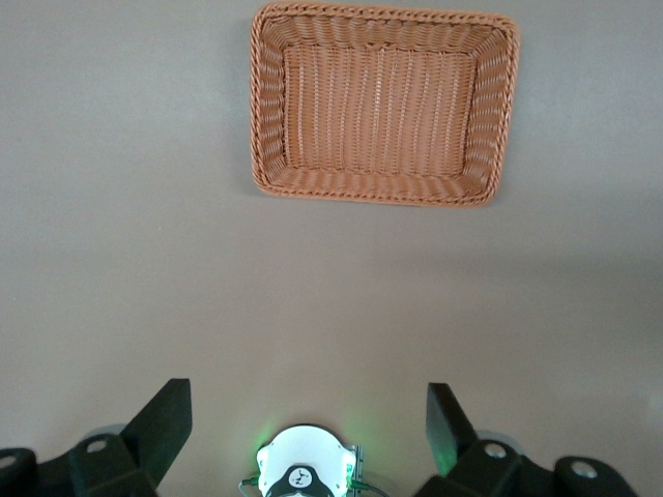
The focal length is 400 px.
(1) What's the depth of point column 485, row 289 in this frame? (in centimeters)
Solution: 66.6
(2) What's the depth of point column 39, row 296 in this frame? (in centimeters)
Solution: 68.9
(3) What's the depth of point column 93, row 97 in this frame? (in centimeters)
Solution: 59.4
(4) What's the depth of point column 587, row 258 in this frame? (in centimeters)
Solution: 64.6
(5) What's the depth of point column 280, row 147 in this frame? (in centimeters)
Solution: 59.7
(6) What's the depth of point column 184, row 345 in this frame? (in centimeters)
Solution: 71.0
